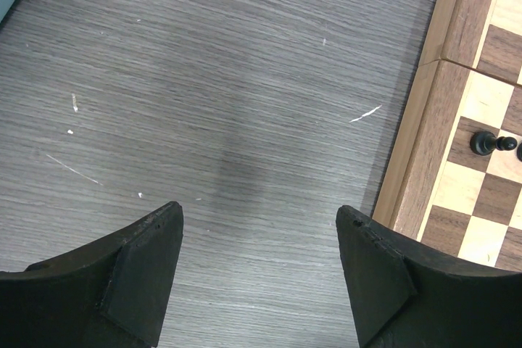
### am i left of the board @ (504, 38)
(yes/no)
yes

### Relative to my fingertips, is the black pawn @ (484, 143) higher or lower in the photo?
higher

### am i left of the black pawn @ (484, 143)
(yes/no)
yes

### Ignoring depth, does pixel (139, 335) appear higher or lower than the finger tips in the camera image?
lower

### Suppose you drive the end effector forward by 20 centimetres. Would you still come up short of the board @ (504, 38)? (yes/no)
no

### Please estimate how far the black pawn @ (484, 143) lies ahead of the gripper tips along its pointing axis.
58 millimetres

